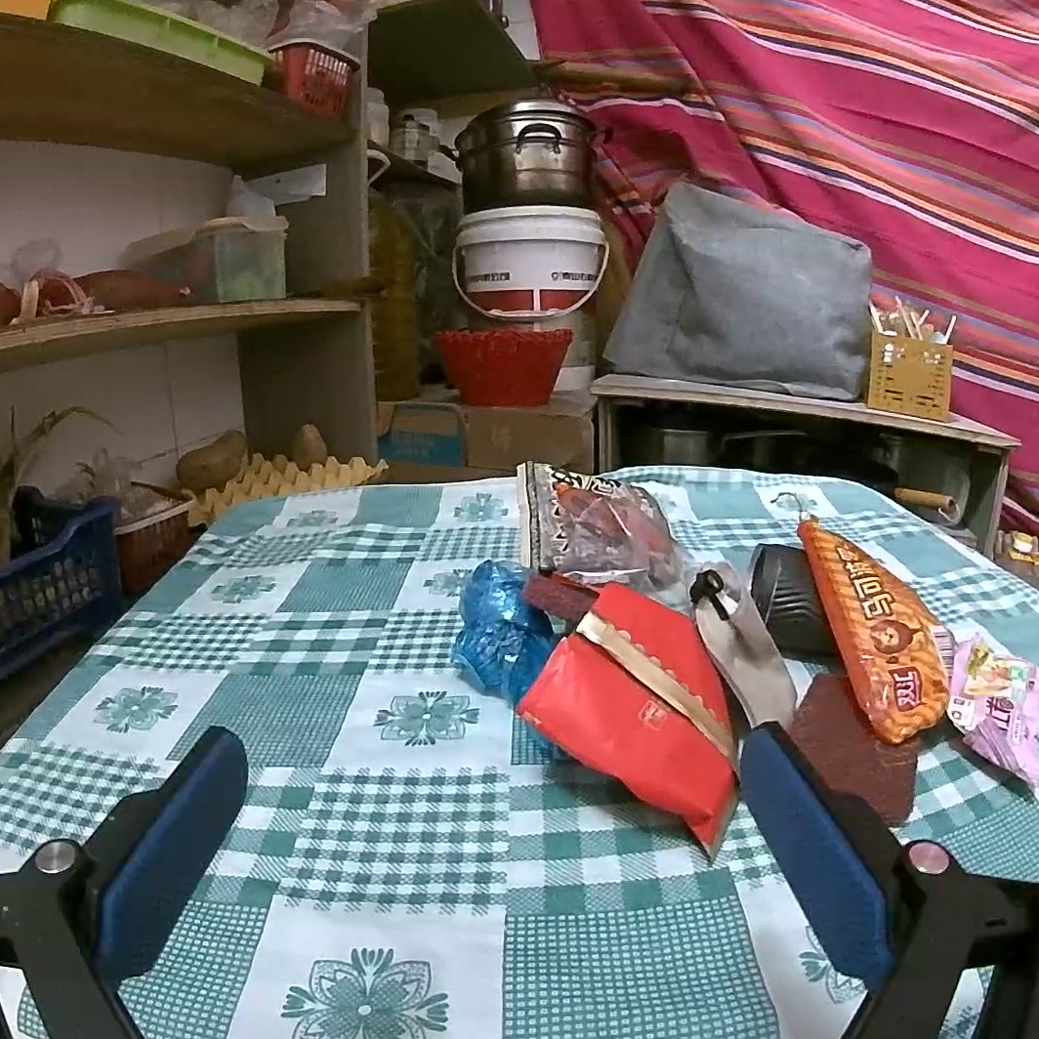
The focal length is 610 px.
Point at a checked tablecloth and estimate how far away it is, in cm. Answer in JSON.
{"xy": [332, 821], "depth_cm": 21.4}
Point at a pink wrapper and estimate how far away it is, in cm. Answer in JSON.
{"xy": [996, 708], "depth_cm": 20.9}
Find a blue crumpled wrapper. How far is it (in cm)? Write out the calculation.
Pixel: (495, 625)
Edge pixels: (473, 686), (526, 581)
Size in the image = sqrt((526 - 473)^2 + (686 - 581)^2) = 118 px
Real size ≈ 5.8 cm
Depth = focal length * real size / size in the image = 610 * 5.8 / 118 = 30.0 cm
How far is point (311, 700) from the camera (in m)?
0.290
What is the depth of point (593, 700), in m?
0.207
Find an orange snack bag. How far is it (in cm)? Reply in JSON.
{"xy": [871, 625], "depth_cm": 24.4}
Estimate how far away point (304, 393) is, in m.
0.948
